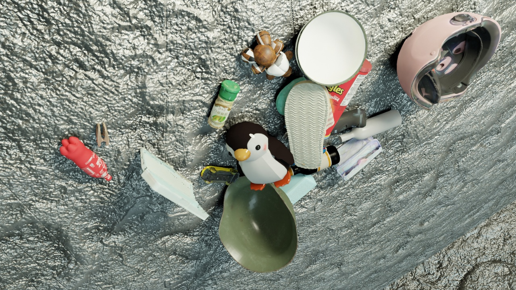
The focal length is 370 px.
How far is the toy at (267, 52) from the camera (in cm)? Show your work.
Edge pixels: (255, 39), (292, 71)
Real span ≈ 10.3 cm
Span in pixels = √((292 - 255)² + (71 - 39)²) = 49 px
Depth = focal length · real span / span in pixels = 370 · 10.3 / 49 = 77.8 cm
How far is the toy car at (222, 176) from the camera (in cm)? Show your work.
Edge pixels: (200, 174), (238, 176)
Real span ≈ 10.4 cm
Span in pixels = √((238 - 200)² + (176 - 174)²) = 38 px
Depth = focal length · real span / span in pixels = 370 · 10.4 / 38 = 101.3 cm
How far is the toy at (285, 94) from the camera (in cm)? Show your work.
Edge pixels: (303, 76), (280, 114)
Real span ≈ 10.8 cm
Span in pixels = √((303 - 280)² + (114 - 76)²) = 44 px
Depth = focal length · real span / span in pixels = 370 · 10.8 / 44 = 90.8 cm
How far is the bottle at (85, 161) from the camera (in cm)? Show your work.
Edge pixels: (61, 140), (111, 178)
Real span ≈ 13.3 cm
Span in pixels = √((111 - 61)² + (178 - 140)²) = 63 px
Depth = focal length · real span / span in pixels = 370 · 13.3 / 63 = 78.1 cm
